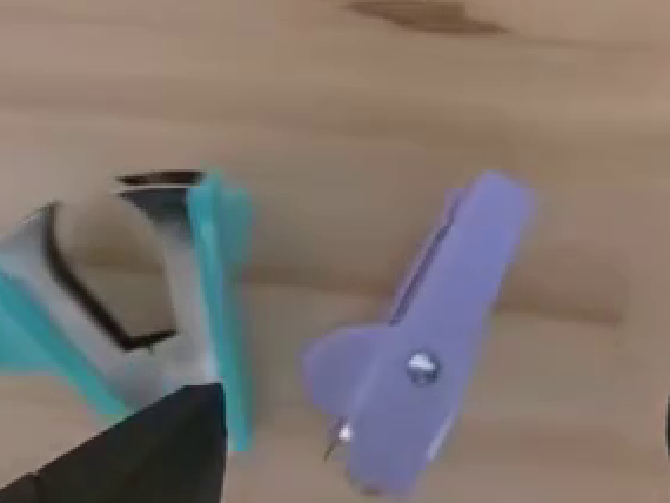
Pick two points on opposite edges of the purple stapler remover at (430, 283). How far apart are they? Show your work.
True span ≈ 4.9 cm
Endpoints: (345, 455), (485, 175)
Apparent span = √((485 − 345)² + (455 − 175)²) = 313 px
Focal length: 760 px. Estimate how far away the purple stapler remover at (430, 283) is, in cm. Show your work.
Depth = focal length × true span / apparent span = 760 × 4.9 / 313 = 11.9 cm
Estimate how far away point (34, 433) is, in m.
0.155
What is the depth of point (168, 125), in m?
0.141
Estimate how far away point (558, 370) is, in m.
0.144
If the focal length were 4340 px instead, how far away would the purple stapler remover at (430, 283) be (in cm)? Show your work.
Depth = focal length × true span / apparent span = 4340 × 4.9 / 313 = 67.9 cm
